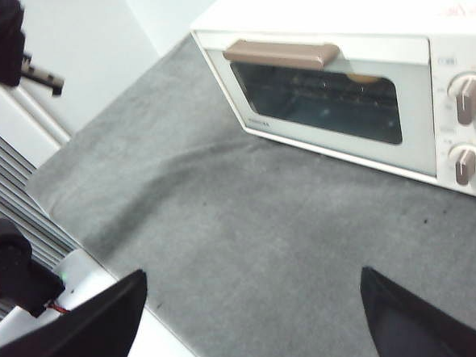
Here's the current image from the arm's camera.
Measured sideways from the fingers, the position of the handle at pixel (310, 56) is 5 cm to the right.
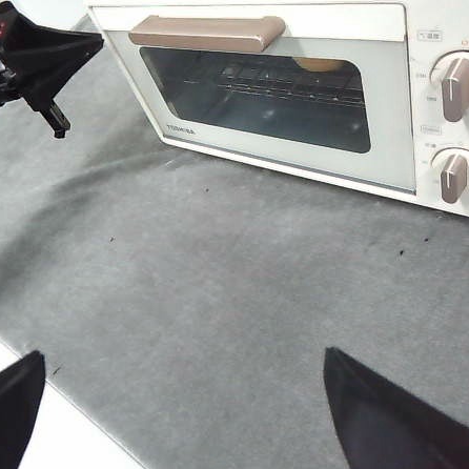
Measured sideways from the fingers, the position of the knob at pixel (464, 170) is 19 cm to the right.
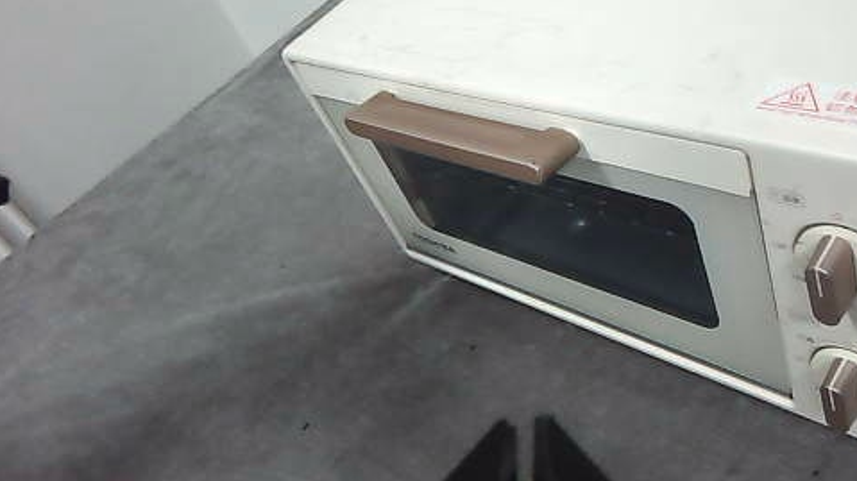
Measured sideways from the fingers, the position of the knob at pixel (847, 267) is 12 cm to the right.
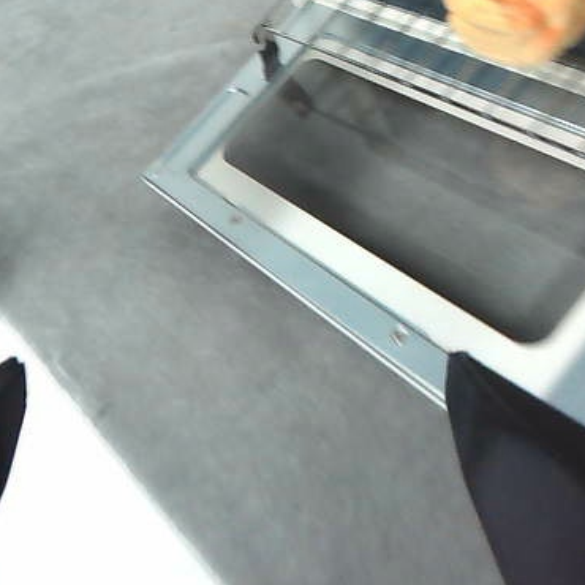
Measured sideways from the fingers, the position of the oven is 12 cm to the right.
